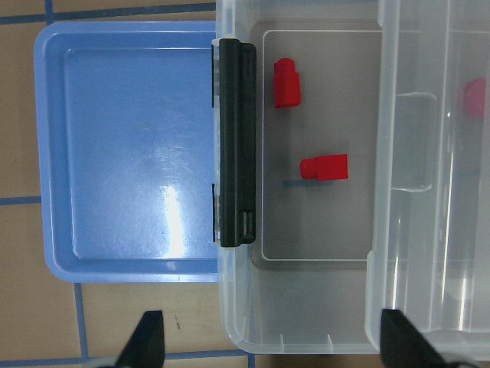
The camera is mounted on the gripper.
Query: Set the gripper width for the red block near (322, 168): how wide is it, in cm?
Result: 3.1 cm, roughly.
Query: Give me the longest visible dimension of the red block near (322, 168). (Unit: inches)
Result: Best guess, 2.3 in.
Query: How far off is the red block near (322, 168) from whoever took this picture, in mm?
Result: Estimated at 443 mm.
